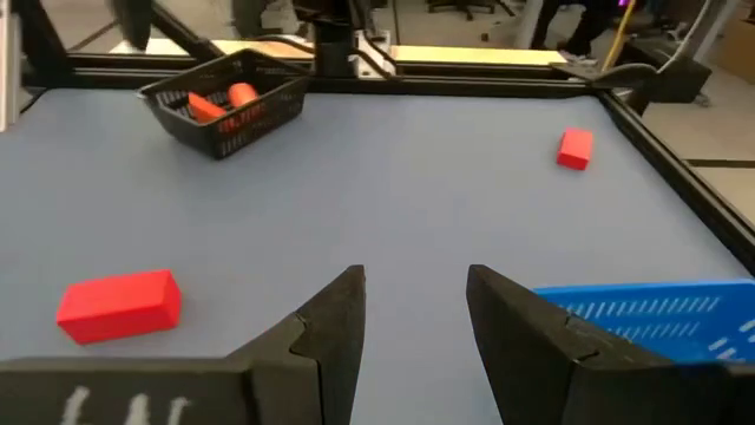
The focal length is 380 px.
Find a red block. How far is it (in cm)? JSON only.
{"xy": [124, 306], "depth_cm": 23.2}
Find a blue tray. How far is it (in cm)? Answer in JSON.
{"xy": [688, 319], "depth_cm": 24.4}
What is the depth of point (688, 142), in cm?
202.7
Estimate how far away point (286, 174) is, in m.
0.38
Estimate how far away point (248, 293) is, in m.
0.28
